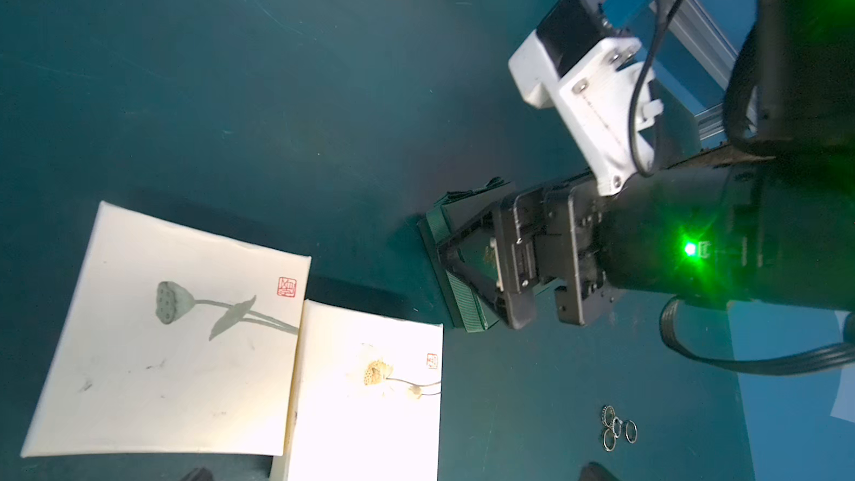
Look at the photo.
- Turning the picture 90 degrees anticlockwise into portrait, which half would hold the larger white box @ (170, 329), the top or bottom?
- bottom
- Looking at a transparency of this image from the side where it reads correctly, is the larger white box @ (170, 329) to the right or left?
- left
